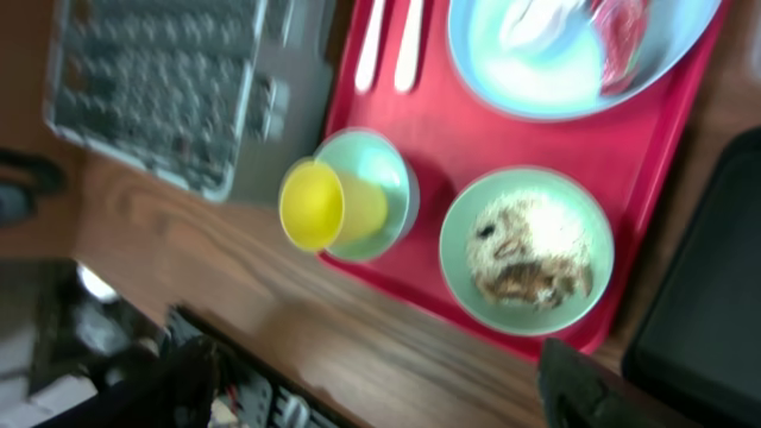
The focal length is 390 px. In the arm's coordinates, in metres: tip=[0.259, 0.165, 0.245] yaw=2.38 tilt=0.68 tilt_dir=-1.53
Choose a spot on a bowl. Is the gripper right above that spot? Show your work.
Bowl: at (514, 319)
Spot straight below the gripper: (532, 265)
Gap right in the image ~ -0.011 m
Gap up in the image ~ -0.041 m
Image right, in the arm's axes = (cos(yaw), sin(yaw)) = (cos(2.38), sin(2.38)) = (-0.724, 0.690)
Image up, in the arm's axes = (-sin(yaw), cos(yaw)) = (-0.690, -0.724)
Move = gap right * image right + gap up * image up = -0.011 * (-0.724, 0.690) + (-0.041) * (-0.690, -0.724) = (0.036, 0.022) m
Goal = tip + move = (0.259, 0.165) + (0.036, 0.022) = (0.295, 0.187) m
Length of the move = sqrt(0.036**2 + 0.022**2) = 0.042 m
Lined up (within 0.02 m)? 0.042 >= 0.02, so no
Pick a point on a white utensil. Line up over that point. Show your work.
White utensil: at (369, 57)
Spot straight below the gripper: (532, 265)
Gap right in the image ~ -0.158 m
Gap up in the image ~ 0.202 m
Image right, in the arm's axes = (cos(yaw), sin(yaw)) = (cos(2.38), sin(2.38)) = (-0.724, 0.690)
Image up, in the arm's axes = (-sin(yaw), cos(yaw)) = (-0.690, -0.724)
Move = gap right * image right + gap up * image up = -0.158 * (-0.724, 0.690) + 0.202 * (-0.690, -0.724) = (-0.025, -0.255) m
Goal = tip + move = (0.259, 0.165) + (-0.025, -0.255) = (0.234, -0.090) m
Length of the move = sqrt((-0.025)**2 + (-0.255)**2) = 0.256 m
Lined up to begin with (within 0.02 m)? 0.256 >= 0.02, so no
